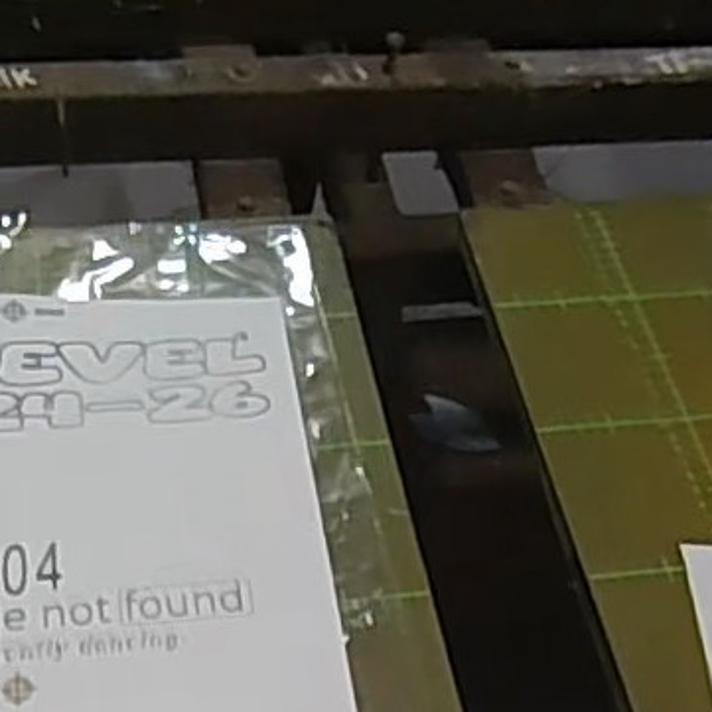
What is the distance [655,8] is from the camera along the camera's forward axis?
979 millimetres

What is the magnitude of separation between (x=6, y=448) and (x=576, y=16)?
582 mm

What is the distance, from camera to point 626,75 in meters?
0.877

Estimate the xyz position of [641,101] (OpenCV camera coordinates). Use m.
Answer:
(0.203, -0.180, 0.876)

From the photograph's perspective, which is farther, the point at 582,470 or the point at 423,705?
the point at 582,470

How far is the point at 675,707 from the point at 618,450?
16.3 cm

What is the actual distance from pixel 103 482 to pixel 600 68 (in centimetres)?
47.5

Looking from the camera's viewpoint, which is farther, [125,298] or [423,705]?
[125,298]

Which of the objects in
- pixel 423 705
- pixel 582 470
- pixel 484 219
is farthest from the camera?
pixel 484 219

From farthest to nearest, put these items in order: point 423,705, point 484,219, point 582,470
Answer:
1. point 484,219
2. point 582,470
3. point 423,705

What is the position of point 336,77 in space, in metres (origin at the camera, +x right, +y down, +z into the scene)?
(-0.015, -0.191, 0.840)

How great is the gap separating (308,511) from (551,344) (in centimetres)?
20.3

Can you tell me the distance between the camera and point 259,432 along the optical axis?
0.687 metres

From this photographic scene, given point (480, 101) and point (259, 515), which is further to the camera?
point (480, 101)

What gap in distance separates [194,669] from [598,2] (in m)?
0.640

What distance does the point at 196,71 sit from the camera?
821mm

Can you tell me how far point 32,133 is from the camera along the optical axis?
2.622 ft

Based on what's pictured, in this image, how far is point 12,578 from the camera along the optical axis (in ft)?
1.972

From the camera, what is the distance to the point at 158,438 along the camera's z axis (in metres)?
0.676

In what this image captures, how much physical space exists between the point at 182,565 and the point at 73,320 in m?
0.179

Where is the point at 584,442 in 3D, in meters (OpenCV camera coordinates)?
(0.135, 0.052, 0.712)

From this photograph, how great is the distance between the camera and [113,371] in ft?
2.284

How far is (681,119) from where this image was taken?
0.887m
